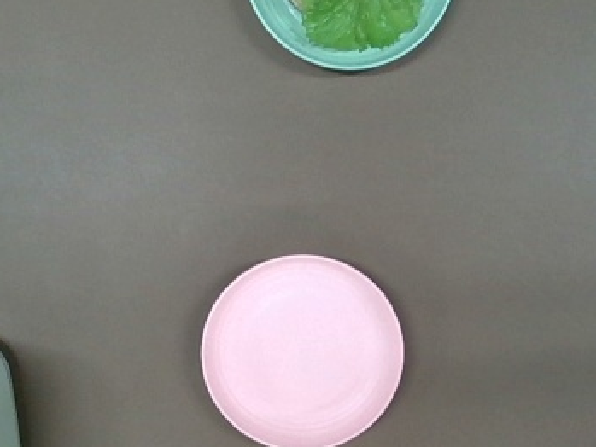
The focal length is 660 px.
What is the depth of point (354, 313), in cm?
66.3
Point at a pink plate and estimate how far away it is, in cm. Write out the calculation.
Position in the image: (303, 338)
Endpoints: (202, 354), (402, 354)
Size in the image = 402 − 202 = 200 px
True size ≈ 19.8 cm
Depth = focal length × true size / size in the image = 660 × 19.8 / 200 = 65.3 cm
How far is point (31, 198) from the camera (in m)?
0.649
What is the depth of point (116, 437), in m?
0.685
